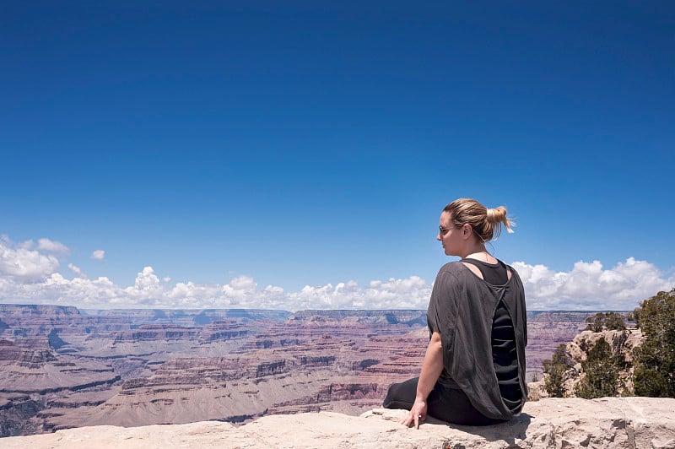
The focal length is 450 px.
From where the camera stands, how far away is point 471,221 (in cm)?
349

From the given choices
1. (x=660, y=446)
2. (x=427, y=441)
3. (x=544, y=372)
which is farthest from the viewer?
(x=544, y=372)

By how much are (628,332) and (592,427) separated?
20131mm

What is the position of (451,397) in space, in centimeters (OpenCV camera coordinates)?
(84, 126, 331)

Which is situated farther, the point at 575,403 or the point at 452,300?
the point at 575,403

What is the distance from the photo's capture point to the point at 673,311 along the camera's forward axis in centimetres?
1473

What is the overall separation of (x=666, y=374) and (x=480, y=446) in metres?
11.2

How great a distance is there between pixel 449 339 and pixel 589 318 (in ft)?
96.6

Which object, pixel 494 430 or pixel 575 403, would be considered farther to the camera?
pixel 575 403

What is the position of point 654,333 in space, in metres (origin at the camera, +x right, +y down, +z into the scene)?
(9.86, 3.40, 14.10)

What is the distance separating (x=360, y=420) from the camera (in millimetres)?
3445

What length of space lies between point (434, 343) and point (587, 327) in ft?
85.7

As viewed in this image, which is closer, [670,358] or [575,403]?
[575,403]

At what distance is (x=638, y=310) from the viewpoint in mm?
23906

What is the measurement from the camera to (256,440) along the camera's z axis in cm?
296

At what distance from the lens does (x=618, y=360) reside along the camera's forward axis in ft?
60.1

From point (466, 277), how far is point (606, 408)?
2.05m

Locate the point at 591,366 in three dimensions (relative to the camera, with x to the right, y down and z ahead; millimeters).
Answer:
(9289, 5192, 16547)

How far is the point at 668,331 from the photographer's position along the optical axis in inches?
525

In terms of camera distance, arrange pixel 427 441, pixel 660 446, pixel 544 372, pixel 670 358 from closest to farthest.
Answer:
1. pixel 427 441
2. pixel 660 446
3. pixel 670 358
4. pixel 544 372

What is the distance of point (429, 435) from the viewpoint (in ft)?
10.2

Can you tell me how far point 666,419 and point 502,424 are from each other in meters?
1.55

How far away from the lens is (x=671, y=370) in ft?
38.2
